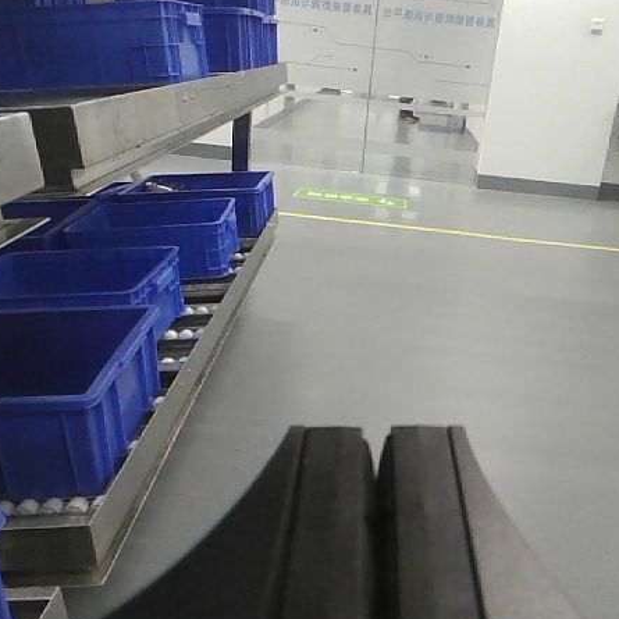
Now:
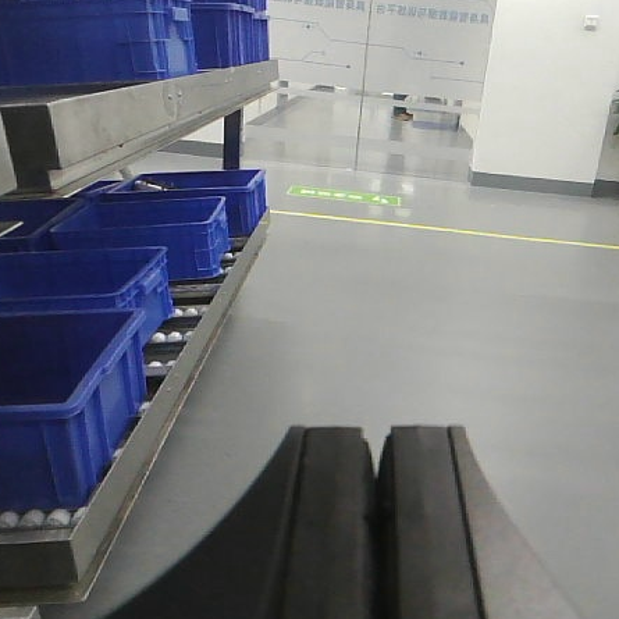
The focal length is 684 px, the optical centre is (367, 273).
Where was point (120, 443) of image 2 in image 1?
[135, 435]
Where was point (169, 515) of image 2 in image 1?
[180, 508]
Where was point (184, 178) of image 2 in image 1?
[194, 180]
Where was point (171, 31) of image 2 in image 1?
[184, 35]
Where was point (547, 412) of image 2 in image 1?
[551, 411]
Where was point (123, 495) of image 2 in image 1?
[138, 486]
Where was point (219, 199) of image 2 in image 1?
[228, 200]
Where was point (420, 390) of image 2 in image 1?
[426, 389]
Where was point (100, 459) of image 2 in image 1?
[117, 450]
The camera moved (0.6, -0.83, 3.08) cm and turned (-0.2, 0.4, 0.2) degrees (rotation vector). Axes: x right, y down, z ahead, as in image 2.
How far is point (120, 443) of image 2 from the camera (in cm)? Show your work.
In image 1: (135, 435)
Lens distortion: small
Without the rotation = (135, 435) rotated by (0.2, -0.4, -0.2) degrees = (130, 434)
Parallax in x = 130 - 120 = 10 px
Pixels from centre = 130 - 367 = -237 px
Depth = (focal length * move right - pixels from centre * move ahead) / parallax = (684 * 0.6 - (-237) * 3.08) / 10 = (410.4 - (-729.96)) / 10 = 1140.36 / 10 = 114.0 cm
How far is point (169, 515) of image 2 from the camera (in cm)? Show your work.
In image 1: (180, 508)
Lens distortion: small
Without the rotation = (180, 508) rotated by (0.2, -0.4, -0.2) degrees = (176, 506)
Parallax in y = 506 - 515 = -9 px, too small to triangulate
Depth ~ 150.7 cm
